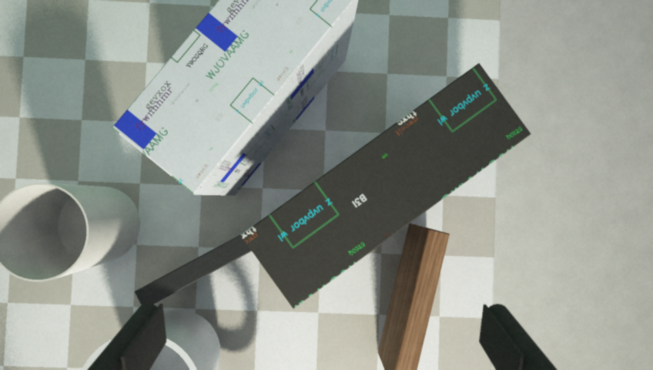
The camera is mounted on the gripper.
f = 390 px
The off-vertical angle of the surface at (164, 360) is 90°.
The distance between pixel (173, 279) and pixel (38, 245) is 108 mm.
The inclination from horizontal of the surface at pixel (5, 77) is 0°.
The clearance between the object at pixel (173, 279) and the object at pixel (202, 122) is 31 mm.
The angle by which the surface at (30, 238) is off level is 90°.
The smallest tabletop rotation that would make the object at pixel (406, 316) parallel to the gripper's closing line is 76°.
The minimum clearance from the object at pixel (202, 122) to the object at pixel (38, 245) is 56 mm.
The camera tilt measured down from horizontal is 88°.
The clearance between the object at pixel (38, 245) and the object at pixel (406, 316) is 213 mm.
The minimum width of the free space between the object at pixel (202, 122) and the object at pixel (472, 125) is 34 mm.
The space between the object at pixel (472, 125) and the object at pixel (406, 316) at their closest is 21 mm.
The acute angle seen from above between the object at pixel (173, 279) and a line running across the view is 28°.
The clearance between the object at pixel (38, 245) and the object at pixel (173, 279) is 35 mm.
